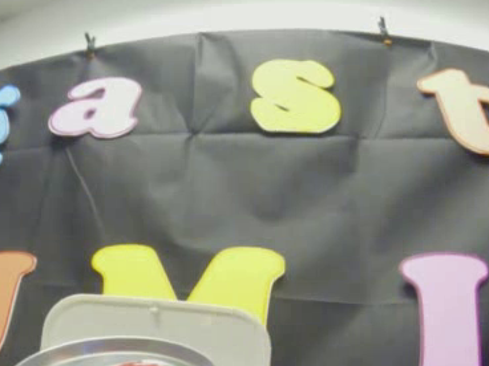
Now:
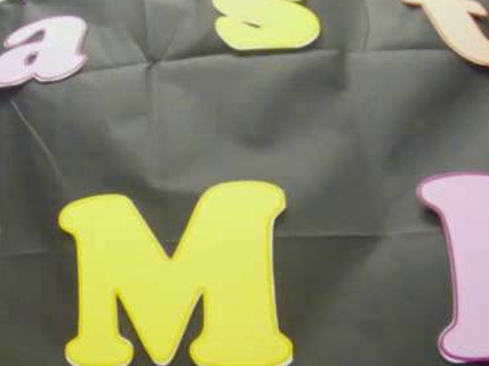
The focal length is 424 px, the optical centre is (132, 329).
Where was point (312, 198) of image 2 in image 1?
[309, 267]
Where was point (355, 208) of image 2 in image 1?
[344, 279]
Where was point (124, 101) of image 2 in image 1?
[163, 165]
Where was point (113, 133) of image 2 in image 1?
[150, 192]
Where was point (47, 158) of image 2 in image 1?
[90, 205]
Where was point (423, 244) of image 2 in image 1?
[398, 314]
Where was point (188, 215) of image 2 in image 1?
[201, 271]
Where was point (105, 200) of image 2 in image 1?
[134, 250]
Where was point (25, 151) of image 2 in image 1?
[72, 196]
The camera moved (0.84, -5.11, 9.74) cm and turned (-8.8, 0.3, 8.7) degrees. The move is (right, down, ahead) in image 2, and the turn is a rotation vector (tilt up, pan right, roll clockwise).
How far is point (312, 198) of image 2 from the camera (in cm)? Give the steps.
Match in image 1: (309, 267)
Lens distortion: too large to triangulate
Depth by eye ≈ 54.1 cm
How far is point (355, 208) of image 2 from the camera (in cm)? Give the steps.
Match in image 1: (344, 279)
Lens distortion: too large to triangulate
Depth by eye ≈ 51.9 cm
